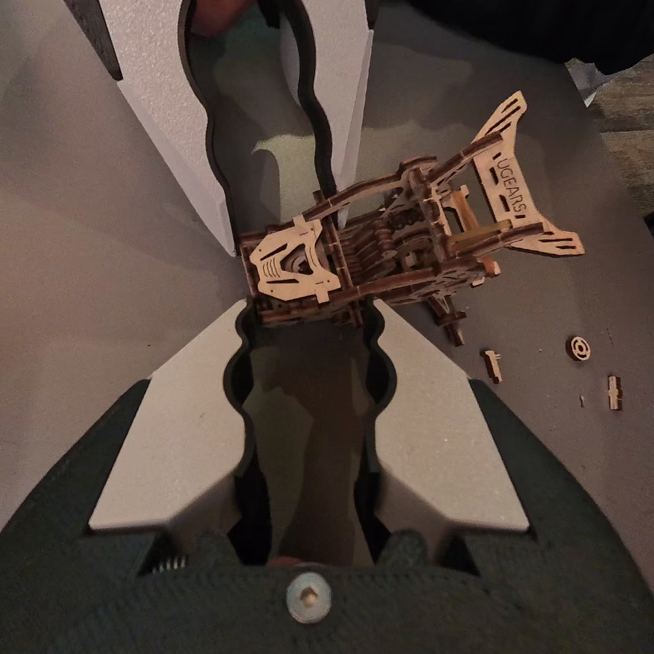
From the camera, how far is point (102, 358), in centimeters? 13.0 cm
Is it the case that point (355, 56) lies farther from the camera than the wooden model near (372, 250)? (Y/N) N
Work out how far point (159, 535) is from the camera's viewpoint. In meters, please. 0.058 m
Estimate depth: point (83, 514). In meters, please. 0.060 m
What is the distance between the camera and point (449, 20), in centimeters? 25.5 cm
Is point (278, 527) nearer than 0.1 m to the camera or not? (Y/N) N
